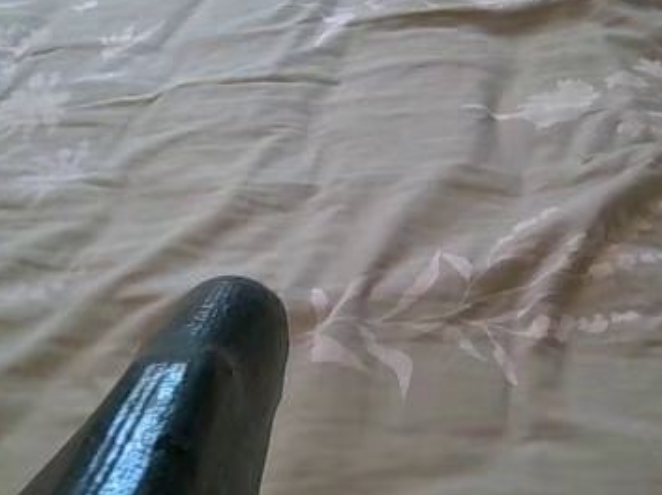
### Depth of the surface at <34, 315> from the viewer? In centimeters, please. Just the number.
49.7

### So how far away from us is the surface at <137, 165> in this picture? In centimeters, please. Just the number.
58.7

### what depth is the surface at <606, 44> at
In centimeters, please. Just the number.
59.1

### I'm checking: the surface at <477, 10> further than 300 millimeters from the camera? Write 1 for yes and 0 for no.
1

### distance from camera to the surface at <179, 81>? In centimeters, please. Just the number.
66.0

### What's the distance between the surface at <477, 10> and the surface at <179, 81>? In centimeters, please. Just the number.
26.0

